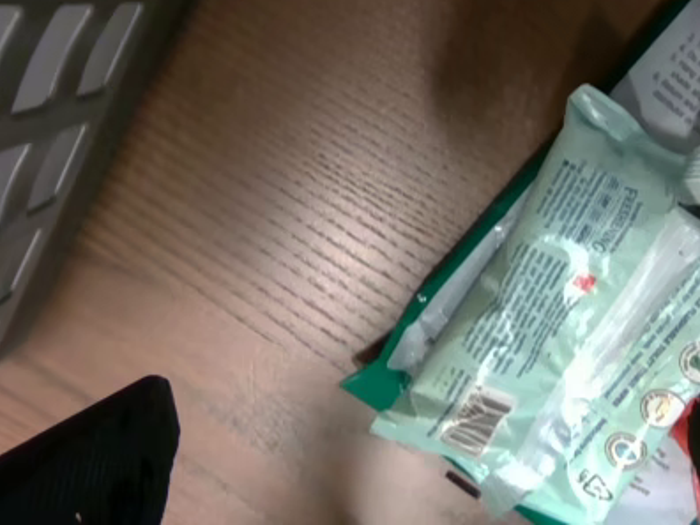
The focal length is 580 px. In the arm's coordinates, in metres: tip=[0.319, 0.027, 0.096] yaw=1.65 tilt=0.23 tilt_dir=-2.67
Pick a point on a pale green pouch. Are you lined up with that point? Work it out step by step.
Pale green pouch: pixel (614, 306)
Going straight down, the gripper lands at: (453, 228)
Error right in the image ~ 0.048 m
Error up in the image ~ -0.012 m
Image right, in the arm's axes = (cos(yaw), sin(yaw)) = (cos(1.65), sin(1.65)) = (-0.079, 0.997)
Image up, in the arm's axes = (-sin(yaw), cos(yaw)) = (-0.997, -0.079)
Move = error right * image right + error up * image up = 0.048 * (-0.079, 0.997) + (-0.012) * (-0.997, -0.079) = (0.008, 0.049) m
New position = tip + move = (0.319, 0.027) + (0.008, 0.049) = (0.327, 0.076) m
Distance to move = sqrt(0.008**2 + 0.049**2) = 0.050 m
Lined up (within 0.02 m)? 0.050 >= 0.02, so no
